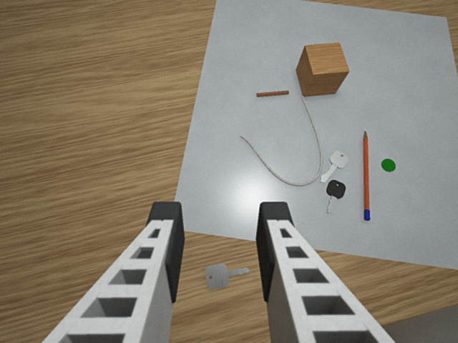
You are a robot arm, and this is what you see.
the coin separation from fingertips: 36.3 centimeters
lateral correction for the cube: Right
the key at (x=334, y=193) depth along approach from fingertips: 20.9 centimeters
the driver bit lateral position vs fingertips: 7.7 centimeters to the right
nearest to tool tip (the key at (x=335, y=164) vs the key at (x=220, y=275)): The key at (x=220, y=275)
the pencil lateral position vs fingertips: 19.5 centimeters to the right
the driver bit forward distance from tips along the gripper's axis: 33.5 centimeters
